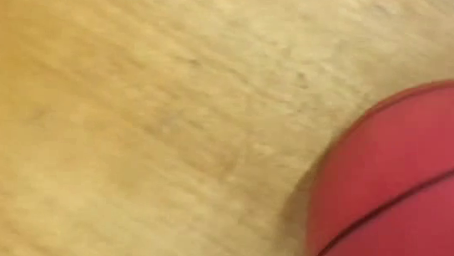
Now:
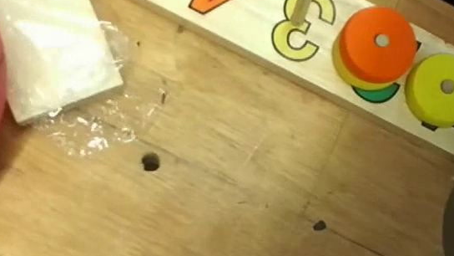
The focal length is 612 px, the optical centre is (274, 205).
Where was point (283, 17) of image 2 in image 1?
out of view
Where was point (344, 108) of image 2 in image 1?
out of view
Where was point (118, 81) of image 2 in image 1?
out of view
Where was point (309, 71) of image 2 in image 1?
out of view
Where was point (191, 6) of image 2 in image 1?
out of view
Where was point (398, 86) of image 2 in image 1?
out of view
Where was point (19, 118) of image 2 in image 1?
out of view
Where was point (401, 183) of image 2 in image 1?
out of view
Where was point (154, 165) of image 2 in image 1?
out of view
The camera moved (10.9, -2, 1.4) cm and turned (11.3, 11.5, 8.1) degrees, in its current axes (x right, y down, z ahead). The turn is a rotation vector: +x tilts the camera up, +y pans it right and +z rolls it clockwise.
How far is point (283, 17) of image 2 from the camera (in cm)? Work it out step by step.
Match in image 1: out of view, so can't triangulate
Estimated depth ≈ 30.9 cm
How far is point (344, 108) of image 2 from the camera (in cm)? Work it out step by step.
Match in image 1: out of view, so can't triangulate
Estimated depth ≈ 32.0 cm
